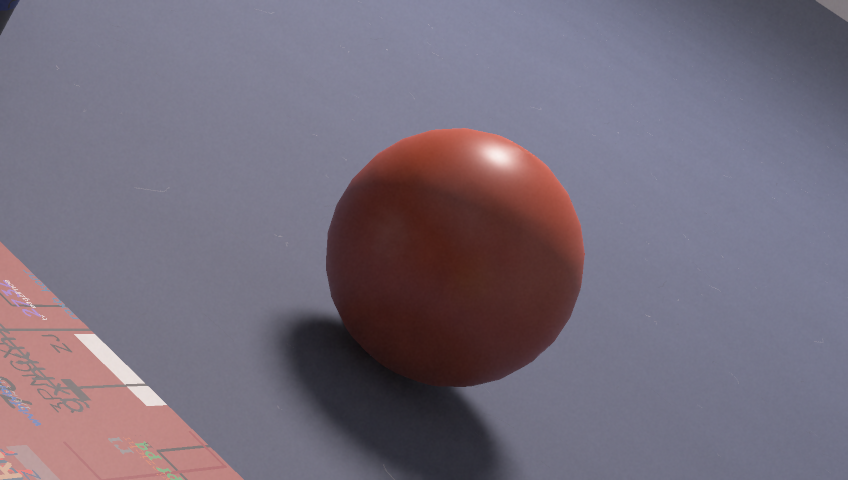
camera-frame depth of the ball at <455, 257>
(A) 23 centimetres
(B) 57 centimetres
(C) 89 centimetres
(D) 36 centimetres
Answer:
(D) 36 centimetres
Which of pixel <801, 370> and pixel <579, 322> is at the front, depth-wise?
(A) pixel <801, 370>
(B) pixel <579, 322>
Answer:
(B) pixel <579, 322>
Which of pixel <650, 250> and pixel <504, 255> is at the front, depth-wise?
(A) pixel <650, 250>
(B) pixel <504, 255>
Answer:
(B) pixel <504, 255>
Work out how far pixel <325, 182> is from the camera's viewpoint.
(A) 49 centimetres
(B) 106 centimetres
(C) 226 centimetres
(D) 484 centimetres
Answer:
(A) 49 centimetres
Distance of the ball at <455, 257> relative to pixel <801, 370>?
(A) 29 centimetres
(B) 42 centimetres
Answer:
(A) 29 centimetres
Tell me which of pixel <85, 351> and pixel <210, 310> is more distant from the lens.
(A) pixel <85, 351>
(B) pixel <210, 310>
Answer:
(B) pixel <210, 310>
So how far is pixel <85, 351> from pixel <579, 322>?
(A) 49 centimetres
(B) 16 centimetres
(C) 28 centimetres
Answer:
(C) 28 centimetres
